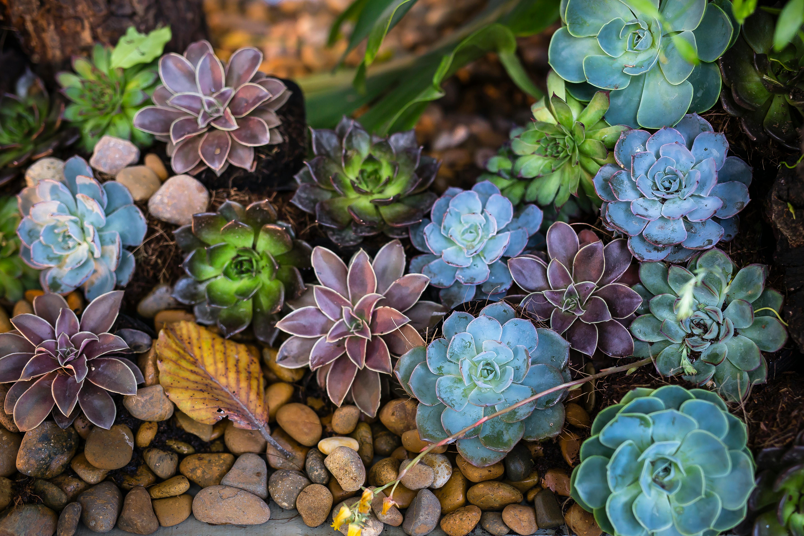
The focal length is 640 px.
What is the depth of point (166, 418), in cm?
40.8
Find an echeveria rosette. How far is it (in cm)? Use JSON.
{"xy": [487, 382], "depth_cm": 35.9}
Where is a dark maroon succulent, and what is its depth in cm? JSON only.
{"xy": [580, 289], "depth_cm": 38.6}
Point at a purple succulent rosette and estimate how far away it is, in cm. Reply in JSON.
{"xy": [357, 322], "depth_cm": 40.1}
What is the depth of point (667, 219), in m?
0.378
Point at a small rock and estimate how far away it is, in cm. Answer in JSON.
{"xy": [229, 506], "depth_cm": 37.5}
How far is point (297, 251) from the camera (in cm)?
42.7
